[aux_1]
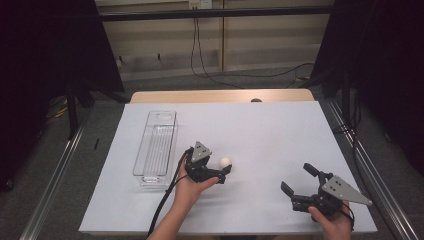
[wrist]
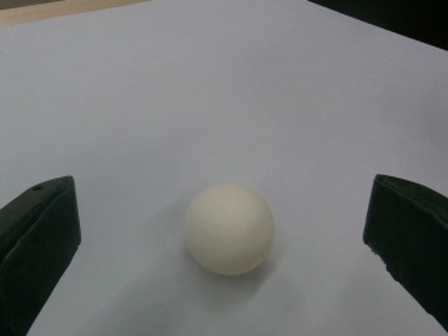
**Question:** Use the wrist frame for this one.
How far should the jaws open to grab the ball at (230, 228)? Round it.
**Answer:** ~4cm.

